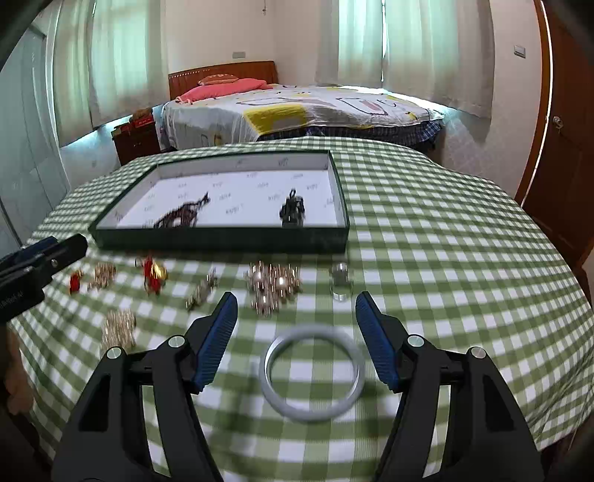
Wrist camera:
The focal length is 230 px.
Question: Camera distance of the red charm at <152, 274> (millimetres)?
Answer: 190 millimetres

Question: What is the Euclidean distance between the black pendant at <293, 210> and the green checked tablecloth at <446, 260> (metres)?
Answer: 0.186 metres

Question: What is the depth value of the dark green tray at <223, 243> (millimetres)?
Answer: 216 millimetres

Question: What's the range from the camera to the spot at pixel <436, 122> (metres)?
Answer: 1.186 metres

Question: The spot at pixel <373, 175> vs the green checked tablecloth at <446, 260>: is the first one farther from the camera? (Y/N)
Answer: Y

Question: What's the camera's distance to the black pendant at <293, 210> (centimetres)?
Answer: 27.4 centimetres

